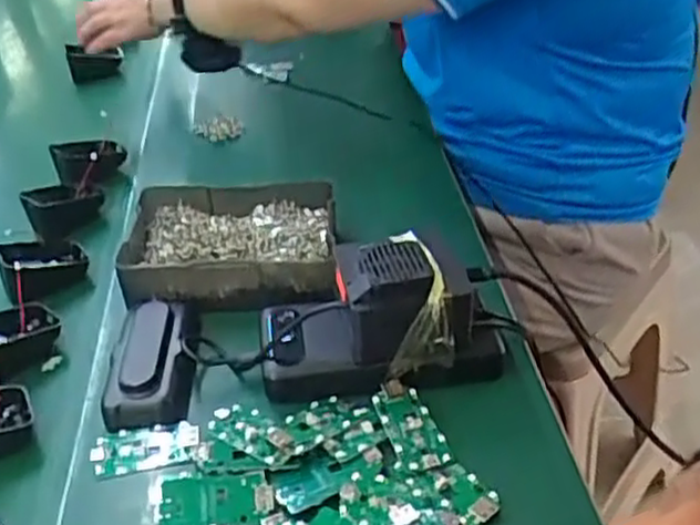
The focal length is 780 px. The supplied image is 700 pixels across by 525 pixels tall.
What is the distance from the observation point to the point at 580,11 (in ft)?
2.430

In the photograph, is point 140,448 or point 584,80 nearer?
point 140,448

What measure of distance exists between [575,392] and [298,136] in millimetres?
423

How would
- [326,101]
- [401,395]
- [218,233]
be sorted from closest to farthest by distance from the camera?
[401,395] < [218,233] < [326,101]

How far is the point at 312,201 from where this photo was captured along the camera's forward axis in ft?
2.126

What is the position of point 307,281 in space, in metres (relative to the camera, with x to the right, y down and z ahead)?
(-0.031, 0.014, 0.571)

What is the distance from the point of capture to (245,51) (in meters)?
0.856

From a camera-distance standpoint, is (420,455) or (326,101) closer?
(420,455)

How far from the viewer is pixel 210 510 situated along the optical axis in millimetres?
432

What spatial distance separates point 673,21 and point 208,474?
612 mm

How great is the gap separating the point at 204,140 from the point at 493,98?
0.964 ft

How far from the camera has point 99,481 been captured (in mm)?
457

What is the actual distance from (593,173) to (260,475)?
0.510 metres

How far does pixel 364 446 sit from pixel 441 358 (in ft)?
0.250

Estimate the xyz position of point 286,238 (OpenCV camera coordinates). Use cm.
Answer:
(-4.9, -1.8, 60.3)

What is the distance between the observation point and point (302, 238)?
598 mm

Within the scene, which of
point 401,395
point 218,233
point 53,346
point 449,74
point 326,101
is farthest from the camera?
point 326,101

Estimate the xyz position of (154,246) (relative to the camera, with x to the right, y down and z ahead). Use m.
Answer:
(-0.156, -0.013, 0.620)

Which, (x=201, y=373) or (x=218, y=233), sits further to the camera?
(x=218, y=233)

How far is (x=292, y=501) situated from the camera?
1.427 feet

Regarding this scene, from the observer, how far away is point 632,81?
2.574 feet

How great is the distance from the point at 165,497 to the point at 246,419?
0.072 meters

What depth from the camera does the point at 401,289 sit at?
0.469 metres
